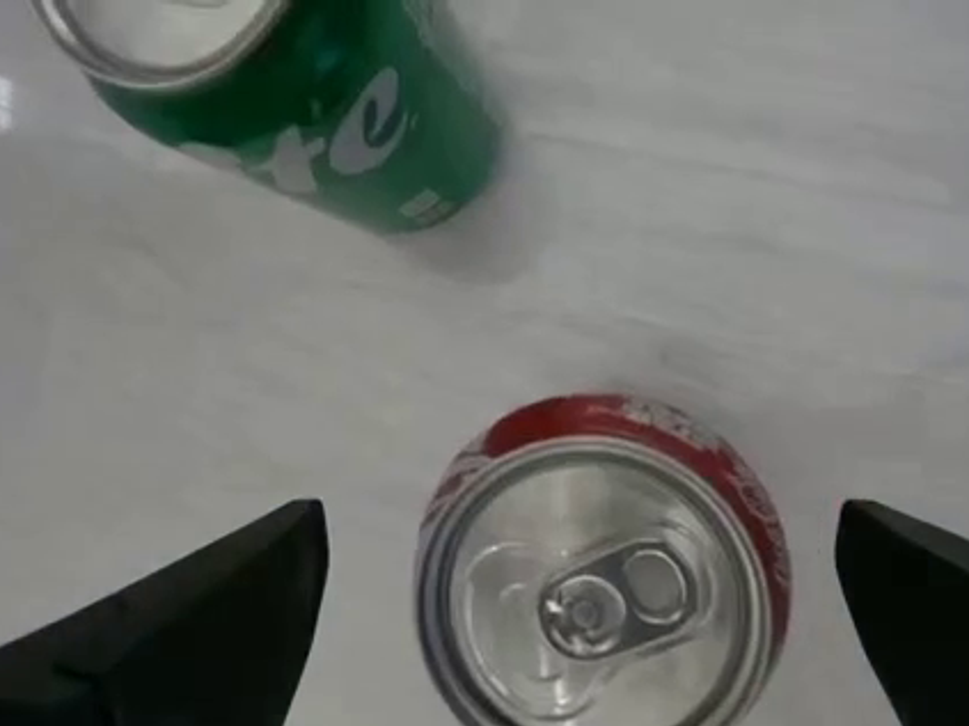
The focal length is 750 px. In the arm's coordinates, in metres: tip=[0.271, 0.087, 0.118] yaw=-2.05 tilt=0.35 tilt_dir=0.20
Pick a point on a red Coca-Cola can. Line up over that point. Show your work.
Red Coca-Cola can: at (599, 601)
Spot straight below the gripper: (602, 526)
Error right in the image ≈ -0.001 m
Error up in the image ≈ -0.012 m
Image right, in the arm's axes = (cos(yaw), sin(yaw)) = (cos(-2.05), sin(-2.05)) = (-0.461, -0.887)
Image up, in the arm's axes = (-sin(yaw), cos(yaw)) = (0.887, -0.461)
Move = error right * image right + error up * image up = -0.001 * (-0.461, -0.887) + (-0.012) * (0.887, -0.461) = (-0.010, 0.006) m
Target = tip + move = (0.271, 0.087) + (-0.010, 0.006) = (0.261, 0.093) m
Length of the move = sqrt((-0.010)^2 + 0.006^2) = 0.012 m
Lined up to begin with (within 0.02 m)? 0.012 < 0.02, so yes
